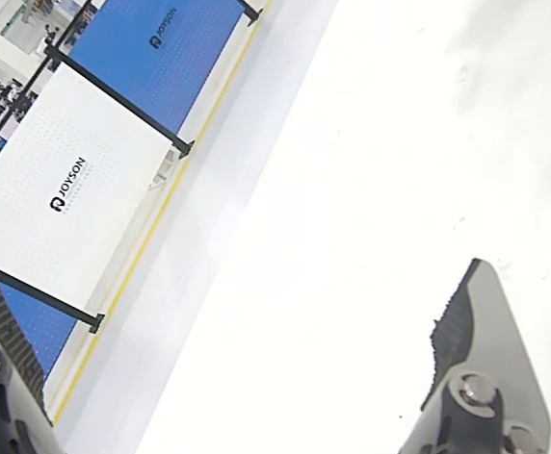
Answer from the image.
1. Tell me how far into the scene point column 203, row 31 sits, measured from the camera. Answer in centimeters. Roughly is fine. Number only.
368
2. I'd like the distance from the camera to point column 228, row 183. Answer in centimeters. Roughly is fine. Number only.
261
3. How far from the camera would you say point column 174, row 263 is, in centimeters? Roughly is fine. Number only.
254
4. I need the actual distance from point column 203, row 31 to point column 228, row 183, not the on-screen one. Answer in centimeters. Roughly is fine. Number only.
173
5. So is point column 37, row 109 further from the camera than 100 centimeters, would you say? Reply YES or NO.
YES
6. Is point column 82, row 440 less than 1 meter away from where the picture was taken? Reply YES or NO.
NO
